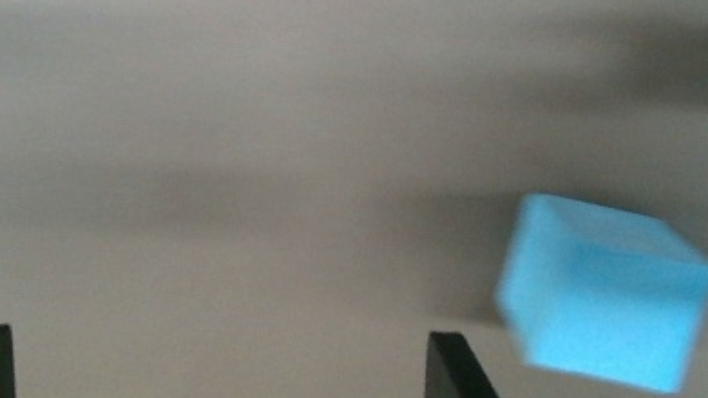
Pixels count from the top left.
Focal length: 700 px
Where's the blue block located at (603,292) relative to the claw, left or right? right
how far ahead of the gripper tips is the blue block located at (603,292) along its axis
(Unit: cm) 11.1
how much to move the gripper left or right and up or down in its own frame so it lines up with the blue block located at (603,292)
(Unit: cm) right 14.5 / down 2.2
